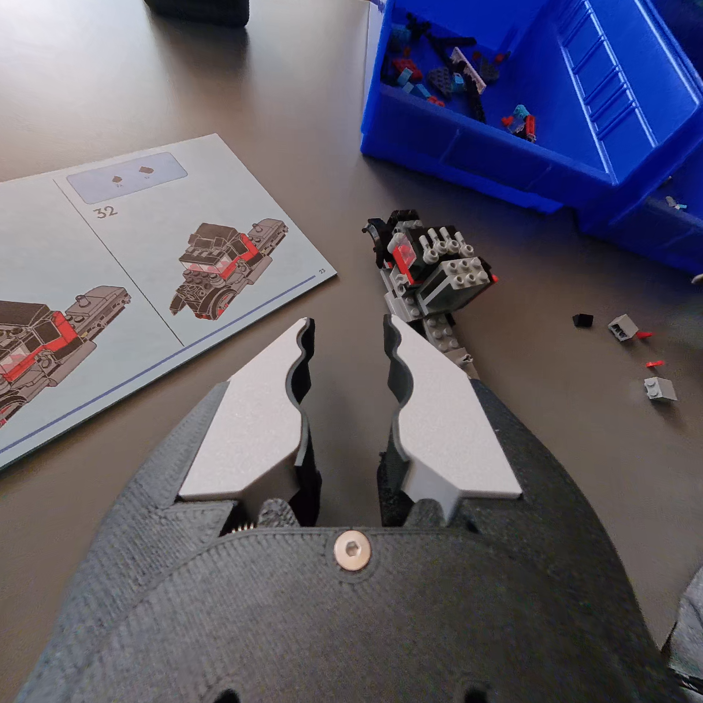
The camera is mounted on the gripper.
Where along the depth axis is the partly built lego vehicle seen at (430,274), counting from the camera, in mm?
Around 157 mm.

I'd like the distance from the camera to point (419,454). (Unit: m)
0.07 m, roughly.

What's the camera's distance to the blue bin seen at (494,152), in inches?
The depth is 8 in.

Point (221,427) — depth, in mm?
Roughly 78 mm from the viewpoint.

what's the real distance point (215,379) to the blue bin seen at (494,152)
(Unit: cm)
~23 cm

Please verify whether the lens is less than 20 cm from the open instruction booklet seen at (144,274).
yes

